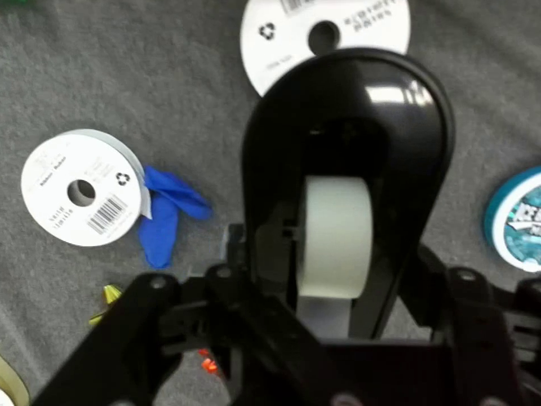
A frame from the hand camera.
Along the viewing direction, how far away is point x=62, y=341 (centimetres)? 34.4
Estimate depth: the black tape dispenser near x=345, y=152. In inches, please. 5.3
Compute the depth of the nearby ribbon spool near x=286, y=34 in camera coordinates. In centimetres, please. 25.0
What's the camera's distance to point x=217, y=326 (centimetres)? 11.7
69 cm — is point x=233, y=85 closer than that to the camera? Yep.
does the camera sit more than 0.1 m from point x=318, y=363 Nope.
